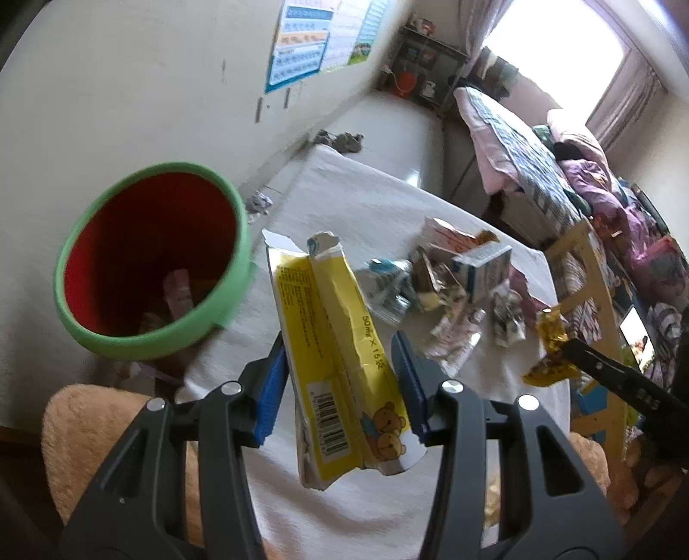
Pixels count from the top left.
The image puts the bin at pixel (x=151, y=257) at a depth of 13.4 inches.
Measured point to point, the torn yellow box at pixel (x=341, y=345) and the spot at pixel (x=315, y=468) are 2.1 inches apart.
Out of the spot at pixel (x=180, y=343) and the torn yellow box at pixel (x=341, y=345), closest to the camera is the torn yellow box at pixel (x=341, y=345).
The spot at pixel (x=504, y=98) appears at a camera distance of 76.0 inches.
